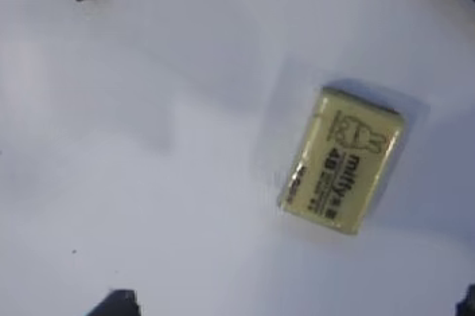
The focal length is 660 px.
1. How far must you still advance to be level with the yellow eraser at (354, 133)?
Approx. 4.8 centimetres.
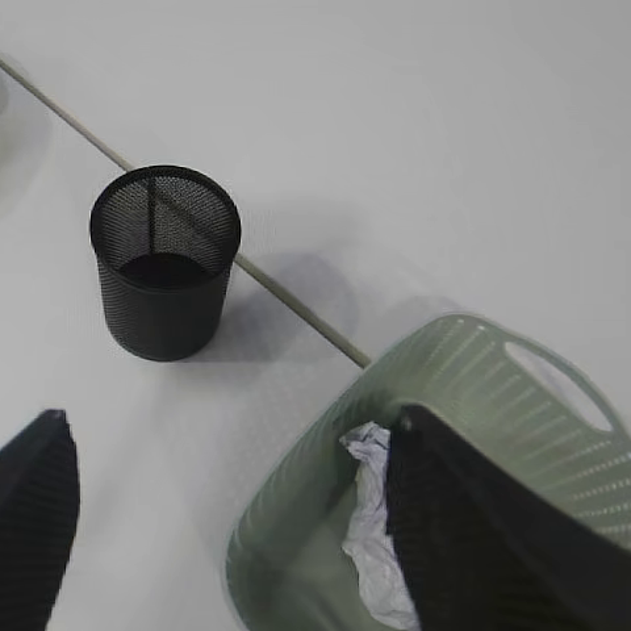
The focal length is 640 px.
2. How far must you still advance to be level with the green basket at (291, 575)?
Approx. 16.0 centimetres.
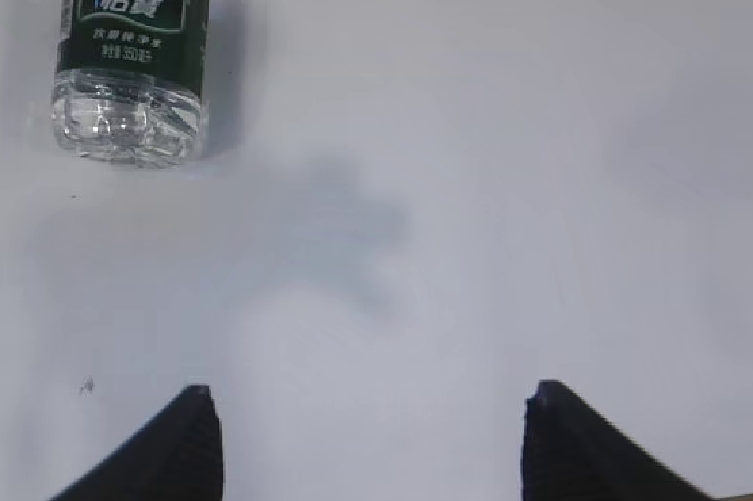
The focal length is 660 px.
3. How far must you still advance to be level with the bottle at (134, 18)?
Approx. 19.8 centimetres.
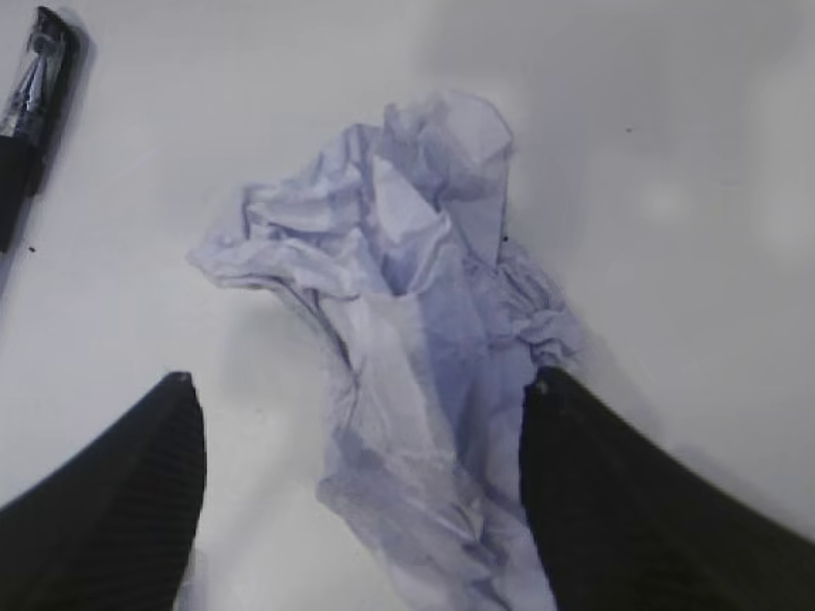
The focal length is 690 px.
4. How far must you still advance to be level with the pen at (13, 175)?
Approx. 8.0 centimetres.
